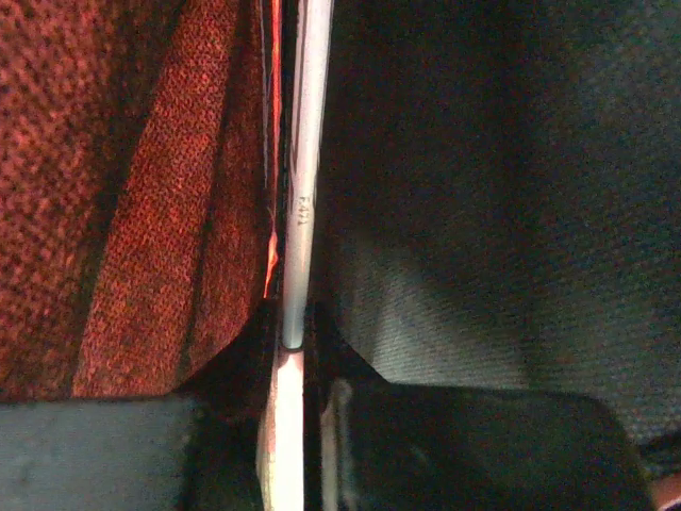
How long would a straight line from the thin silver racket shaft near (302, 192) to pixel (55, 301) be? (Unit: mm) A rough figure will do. 58
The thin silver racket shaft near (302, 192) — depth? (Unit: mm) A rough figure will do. 109
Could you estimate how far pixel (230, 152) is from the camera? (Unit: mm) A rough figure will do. 124
